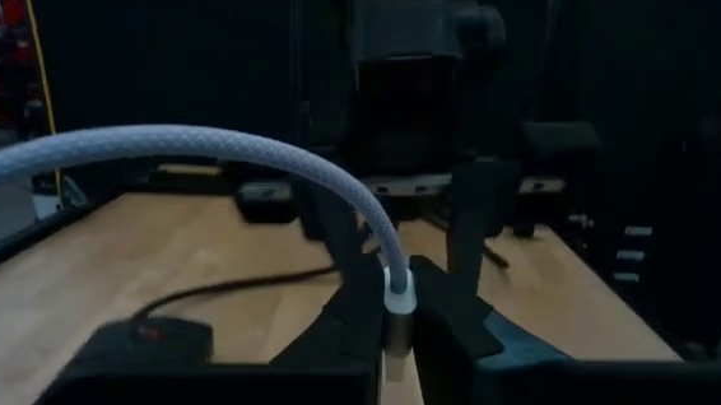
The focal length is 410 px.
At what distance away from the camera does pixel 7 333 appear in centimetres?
35.8

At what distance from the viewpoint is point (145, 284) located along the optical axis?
44.3cm

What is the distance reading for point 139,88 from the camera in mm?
1168

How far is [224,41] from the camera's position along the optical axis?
110.9cm

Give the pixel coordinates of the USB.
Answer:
[199,148]

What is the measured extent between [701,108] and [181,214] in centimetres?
85.6

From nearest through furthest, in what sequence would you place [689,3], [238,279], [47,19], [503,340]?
1. [503,340]
2. [238,279]
3. [689,3]
4. [47,19]

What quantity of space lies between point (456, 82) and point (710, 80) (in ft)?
2.387

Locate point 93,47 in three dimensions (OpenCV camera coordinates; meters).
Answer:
(-0.758, -0.439, 1.146)

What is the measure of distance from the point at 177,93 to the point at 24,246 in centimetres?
76.5

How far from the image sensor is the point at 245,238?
0.562 metres

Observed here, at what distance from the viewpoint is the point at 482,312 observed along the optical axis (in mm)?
73

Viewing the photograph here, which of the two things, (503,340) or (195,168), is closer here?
(503,340)

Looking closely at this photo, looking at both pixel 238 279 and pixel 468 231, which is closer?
pixel 468 231

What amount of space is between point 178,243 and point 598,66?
2.335 ft

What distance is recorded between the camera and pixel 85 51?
1.151m

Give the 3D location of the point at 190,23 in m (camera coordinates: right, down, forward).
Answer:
(-0.462, -0.486, 1.105)

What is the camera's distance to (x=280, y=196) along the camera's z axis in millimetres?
224
